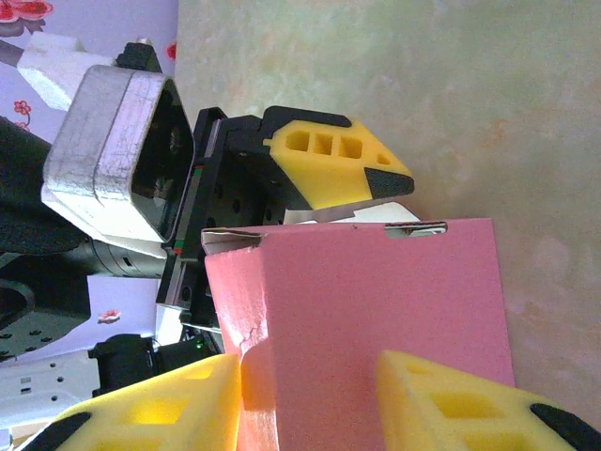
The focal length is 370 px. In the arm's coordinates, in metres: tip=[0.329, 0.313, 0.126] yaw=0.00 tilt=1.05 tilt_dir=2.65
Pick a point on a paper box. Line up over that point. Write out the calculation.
Paper box: pixel (320, 296)
Spot straight below the gripper: (455, 328)
Error right in the image ~ 0.009 m (as if seen from straight overhead; perspective puts the point's pixel left of the landing spot)
Error up in the image ~ 0.020 m
Image right, in the arm's axes = (cos(yaw), sin(yaw)) = (cos(0.00), sin(0.00)) = (1.000, 0.000)
Image up, in the arm's axes = (-sin(yaw), cos(yaw)) = (0.000, 1.000)
Move = error right * image right + error up * image up = 0.009 * (1.000, 0.000) + 0.020 * (0.000, 1.000) = (0.009, 0.020) m
Goal = tip + move = (0.329, 0.313) + (0.009, 0.020) = (0.338, 0.333) m
Distance to move = sqrt(0.009**2 + 0.020**2) = 0.022 m
Lined up before moving (within 0.02 m)? 0.022 >= 0.02, so no
